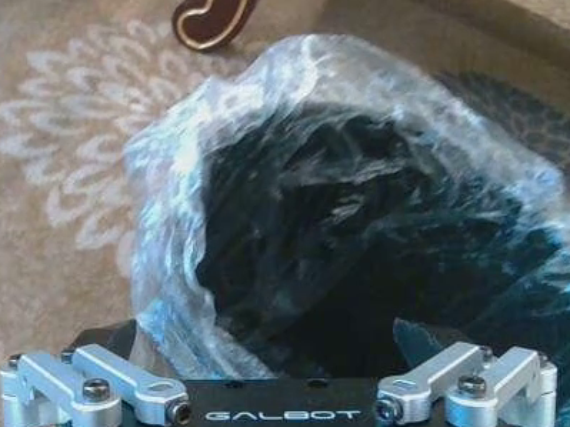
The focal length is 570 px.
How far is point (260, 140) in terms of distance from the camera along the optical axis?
0.298m

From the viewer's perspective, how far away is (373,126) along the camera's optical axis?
325mm

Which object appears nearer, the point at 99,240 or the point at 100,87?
the point at 99,240

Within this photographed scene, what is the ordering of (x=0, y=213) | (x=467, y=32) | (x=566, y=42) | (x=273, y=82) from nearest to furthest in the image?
(x=273, y=82) → (x=0, y=213) → (x=467, y=32) → (x=566, y=42)

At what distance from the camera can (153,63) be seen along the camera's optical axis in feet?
2.375

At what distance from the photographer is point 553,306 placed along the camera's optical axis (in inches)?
12.09

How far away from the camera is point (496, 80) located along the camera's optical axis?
1010 mm

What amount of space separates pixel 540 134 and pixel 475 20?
0.328 m

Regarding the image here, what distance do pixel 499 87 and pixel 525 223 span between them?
2.462ft

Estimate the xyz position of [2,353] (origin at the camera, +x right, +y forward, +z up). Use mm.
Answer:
(-227, 436, -113)

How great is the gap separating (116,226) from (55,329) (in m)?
0.124

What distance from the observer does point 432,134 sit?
327 millimetres

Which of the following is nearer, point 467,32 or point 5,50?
point 5,50

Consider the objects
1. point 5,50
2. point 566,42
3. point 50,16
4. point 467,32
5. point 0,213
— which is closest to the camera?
point 0,213

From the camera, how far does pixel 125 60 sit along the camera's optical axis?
2.324ft

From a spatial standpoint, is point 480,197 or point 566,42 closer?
point 480,197

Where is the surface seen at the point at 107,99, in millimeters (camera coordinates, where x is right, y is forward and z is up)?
(-210, 654, 136)

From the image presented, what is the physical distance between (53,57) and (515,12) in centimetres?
99.9

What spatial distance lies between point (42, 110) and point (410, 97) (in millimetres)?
442

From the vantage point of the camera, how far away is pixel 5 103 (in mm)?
592

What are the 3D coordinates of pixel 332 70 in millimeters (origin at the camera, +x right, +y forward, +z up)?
(26, 320, 80)

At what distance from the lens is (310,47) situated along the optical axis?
0.323 meters

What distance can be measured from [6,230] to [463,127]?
1.318 ft
